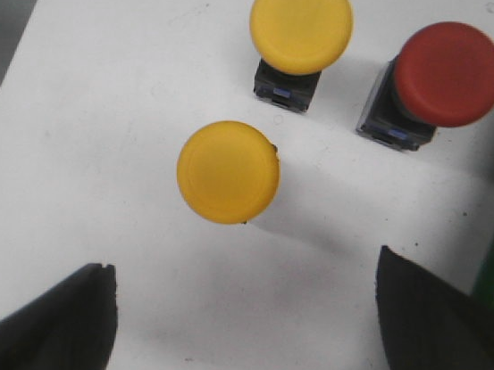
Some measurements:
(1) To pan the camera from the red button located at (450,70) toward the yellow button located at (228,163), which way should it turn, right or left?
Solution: Left
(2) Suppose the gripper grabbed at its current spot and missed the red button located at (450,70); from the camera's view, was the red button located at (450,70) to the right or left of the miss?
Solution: Right
